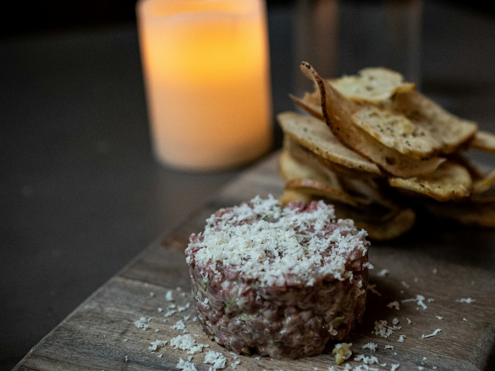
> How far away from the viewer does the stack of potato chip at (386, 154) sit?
0.589 m.
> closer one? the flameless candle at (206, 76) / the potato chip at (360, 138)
The potato chip.
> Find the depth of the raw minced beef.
0.503 m.
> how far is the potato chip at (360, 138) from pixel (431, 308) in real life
0.092 m.
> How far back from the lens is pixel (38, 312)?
0.582 m.
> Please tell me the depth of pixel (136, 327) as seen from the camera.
0.545 m.
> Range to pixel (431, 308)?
0.557 m.
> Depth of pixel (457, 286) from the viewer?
0.574 m.
